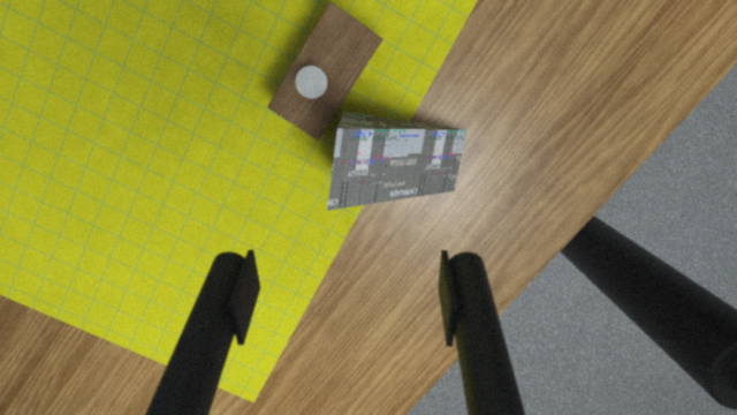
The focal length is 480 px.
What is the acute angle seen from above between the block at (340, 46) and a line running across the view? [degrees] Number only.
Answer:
56
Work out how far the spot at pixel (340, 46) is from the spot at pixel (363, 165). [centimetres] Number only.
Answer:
9.7
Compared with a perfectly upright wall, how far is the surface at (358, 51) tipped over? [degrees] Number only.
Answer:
90
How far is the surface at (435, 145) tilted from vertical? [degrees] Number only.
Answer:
45
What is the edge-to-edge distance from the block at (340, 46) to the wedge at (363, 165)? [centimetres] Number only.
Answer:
0.5
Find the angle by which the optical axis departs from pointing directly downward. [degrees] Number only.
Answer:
17
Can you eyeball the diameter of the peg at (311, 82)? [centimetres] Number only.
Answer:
2.4
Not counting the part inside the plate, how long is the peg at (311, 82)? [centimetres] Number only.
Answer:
1.0
